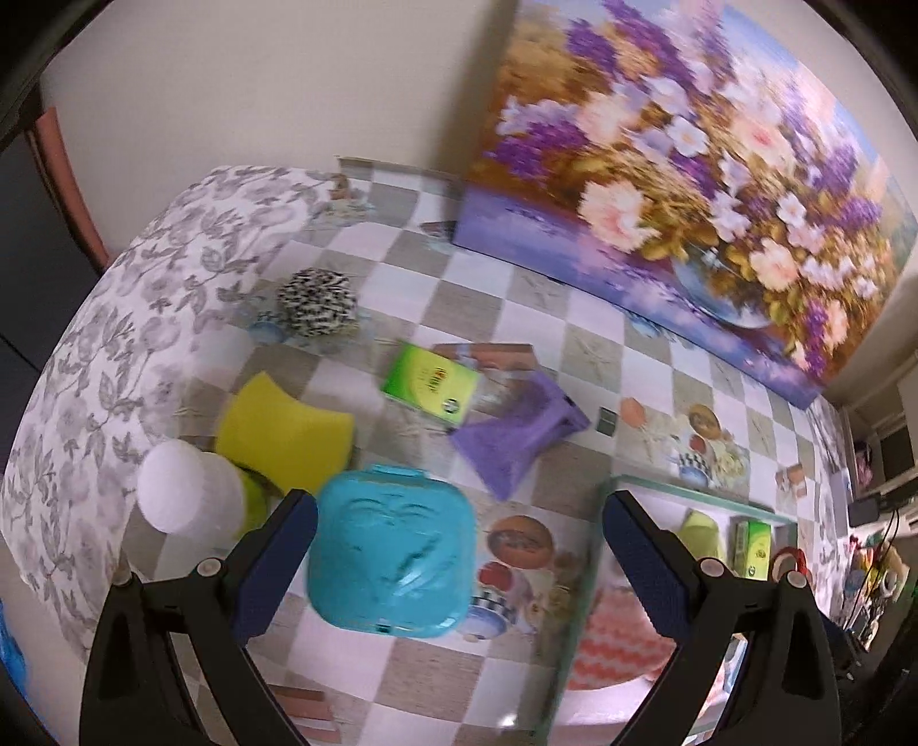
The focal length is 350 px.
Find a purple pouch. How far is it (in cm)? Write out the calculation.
Location: (502, 449)
Opposite edges: (475, 470), (563, 391)
Span in the image = sqrt((563 - 475)^2 + (470 - 391)^2) = 118 px
Real span ≈ 9.2 cm
Distance = focal length * real span / span in the image = 350 * 9.2 / 118 = 27.3 cm
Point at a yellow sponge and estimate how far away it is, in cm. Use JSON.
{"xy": [294, 444], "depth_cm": 22.5}
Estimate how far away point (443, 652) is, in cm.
20.2
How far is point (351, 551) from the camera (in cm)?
15.0
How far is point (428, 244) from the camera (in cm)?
36.5
